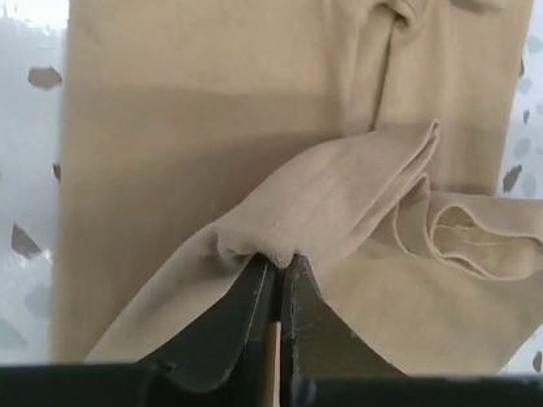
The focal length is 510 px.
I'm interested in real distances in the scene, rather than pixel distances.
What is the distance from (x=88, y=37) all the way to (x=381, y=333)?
0.629 feet

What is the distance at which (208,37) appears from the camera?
20.2 centimetres

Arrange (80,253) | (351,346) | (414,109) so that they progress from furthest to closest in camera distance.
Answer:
(414,109) > (80,253) > (351,346)

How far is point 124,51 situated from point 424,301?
0.184 metres

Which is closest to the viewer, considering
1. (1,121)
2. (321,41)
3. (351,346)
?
(351,346)

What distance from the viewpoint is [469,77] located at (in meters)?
0.259

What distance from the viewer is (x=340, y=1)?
214mm

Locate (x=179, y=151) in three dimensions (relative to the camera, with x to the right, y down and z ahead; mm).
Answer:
(-37, -21, 208)

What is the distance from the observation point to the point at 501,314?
24.6 centimetres

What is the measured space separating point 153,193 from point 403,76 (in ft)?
0.418

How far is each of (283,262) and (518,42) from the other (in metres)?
0.214

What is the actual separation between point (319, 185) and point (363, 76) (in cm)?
9.4

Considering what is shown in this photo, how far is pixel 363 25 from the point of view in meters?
0.220

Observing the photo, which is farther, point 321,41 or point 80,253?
point 321,41

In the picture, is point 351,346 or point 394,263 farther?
point 394,263

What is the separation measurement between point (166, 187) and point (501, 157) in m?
0.192

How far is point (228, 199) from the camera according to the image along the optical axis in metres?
0.220

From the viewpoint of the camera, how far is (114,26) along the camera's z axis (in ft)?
0.608

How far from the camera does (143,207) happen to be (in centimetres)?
20.7

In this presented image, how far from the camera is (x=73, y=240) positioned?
0.651ft

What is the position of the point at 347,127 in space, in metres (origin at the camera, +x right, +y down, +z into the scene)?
(0.035, -0.035, 0.235)

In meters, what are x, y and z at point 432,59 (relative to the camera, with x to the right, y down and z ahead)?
(0.080, -0.071, 0.244)
